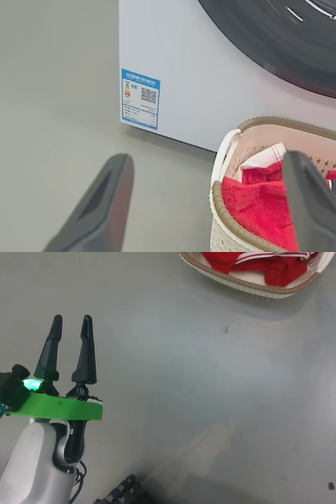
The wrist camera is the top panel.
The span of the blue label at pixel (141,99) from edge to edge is 6.7cm.
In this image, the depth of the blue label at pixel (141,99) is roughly 62.4cm.
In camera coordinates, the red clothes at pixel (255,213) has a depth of 49.1cm.
